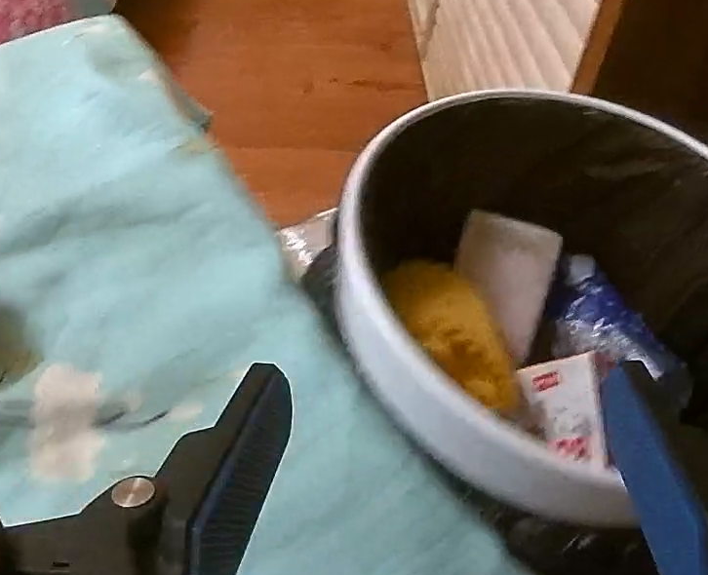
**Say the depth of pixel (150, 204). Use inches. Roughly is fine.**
The z-distance from the camera to pixel (150, 204) is 10 inches.

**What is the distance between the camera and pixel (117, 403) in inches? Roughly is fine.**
As far as I can tell, pixel (117, 403) is 7 inches from the camera.

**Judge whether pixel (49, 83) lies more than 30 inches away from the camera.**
no

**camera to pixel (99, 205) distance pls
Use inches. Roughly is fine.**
The distance from the camera to pixel (99, 205) is 10 inches.

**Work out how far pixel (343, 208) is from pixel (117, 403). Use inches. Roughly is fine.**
The direct distance between pixel (343, 208) and pixel (117, 403) works out to 4 inches.

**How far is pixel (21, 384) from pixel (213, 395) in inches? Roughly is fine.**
As the crow flies, pixel (21, 384) to pixel (213, 395) is 3 inches.

